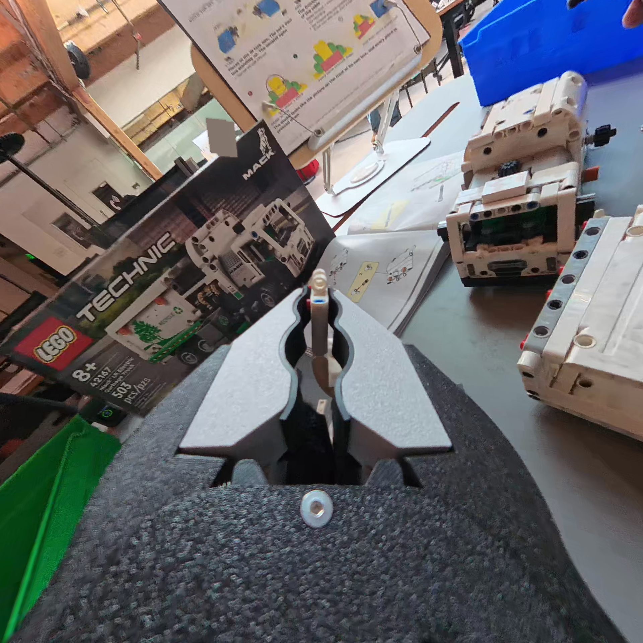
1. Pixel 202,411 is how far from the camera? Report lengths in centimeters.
7.2
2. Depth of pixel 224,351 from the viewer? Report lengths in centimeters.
9.3
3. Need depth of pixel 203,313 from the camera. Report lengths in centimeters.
32.7
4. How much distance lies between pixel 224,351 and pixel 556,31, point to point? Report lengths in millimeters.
559
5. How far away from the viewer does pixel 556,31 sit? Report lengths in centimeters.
34.0
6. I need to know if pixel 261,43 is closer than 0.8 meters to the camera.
Yep.
